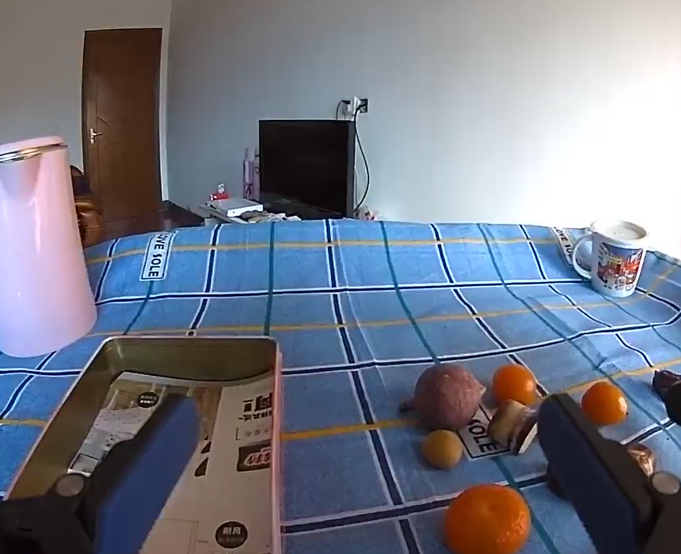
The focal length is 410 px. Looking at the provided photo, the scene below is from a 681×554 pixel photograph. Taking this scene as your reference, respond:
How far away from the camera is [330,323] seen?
431mm

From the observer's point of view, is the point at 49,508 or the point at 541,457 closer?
the point at 49,508

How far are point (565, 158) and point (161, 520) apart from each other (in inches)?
55.32

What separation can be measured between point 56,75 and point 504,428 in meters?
4.525

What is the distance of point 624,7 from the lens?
837 mm

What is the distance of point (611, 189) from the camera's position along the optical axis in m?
1.072

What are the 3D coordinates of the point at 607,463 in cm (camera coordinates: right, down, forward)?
(5.6, 4.0, 6.7)

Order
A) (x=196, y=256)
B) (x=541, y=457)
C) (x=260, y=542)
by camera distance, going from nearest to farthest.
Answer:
(x=260, y=542), (x=541, y=457), (x=196, y=256)

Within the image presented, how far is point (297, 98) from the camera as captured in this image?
85.88 inches

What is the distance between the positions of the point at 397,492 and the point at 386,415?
0.075m

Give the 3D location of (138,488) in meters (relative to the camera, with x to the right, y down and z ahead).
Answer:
(-0.045, 0.045, 0.073)

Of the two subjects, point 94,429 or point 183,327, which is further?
point 183,327

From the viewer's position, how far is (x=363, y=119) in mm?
1829

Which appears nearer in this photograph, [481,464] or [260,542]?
[260,542]

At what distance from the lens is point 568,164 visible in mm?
1170

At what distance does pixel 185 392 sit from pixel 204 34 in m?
3.615

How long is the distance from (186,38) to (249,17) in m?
1.320

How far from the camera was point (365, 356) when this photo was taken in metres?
0.368

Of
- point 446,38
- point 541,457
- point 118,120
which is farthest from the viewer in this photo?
point 118,120

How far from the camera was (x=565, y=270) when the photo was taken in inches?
22.28

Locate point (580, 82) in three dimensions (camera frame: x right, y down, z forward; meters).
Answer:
(0.766, -0.637, 1.053)

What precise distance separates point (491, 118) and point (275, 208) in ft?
4.247

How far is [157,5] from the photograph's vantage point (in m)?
3.404
